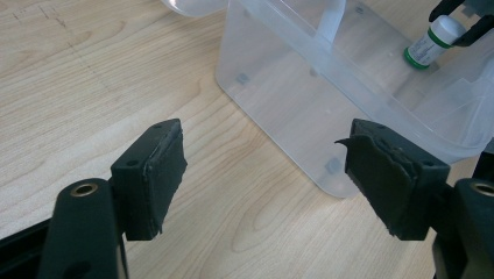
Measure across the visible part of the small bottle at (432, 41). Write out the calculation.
True size ≈ 3.0 cm
Opposite edges: (425, 34), (443, 51)
Apparent size = √((443 − 425)² + (51 − 34)²) = 25 px
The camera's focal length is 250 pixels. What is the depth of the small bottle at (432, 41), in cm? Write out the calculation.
Depth = focal length × true size ÷ apparent size = 250 × 3.0 ÷ 25 = 30.0 cm
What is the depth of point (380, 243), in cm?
20.5
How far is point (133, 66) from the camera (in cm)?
22.4
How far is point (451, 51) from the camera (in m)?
0.390
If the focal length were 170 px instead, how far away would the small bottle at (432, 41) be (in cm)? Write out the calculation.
Depth = focal length × true size ÷ apparent size = 170 × 3.0 ÷ 25 = 20.4 cm
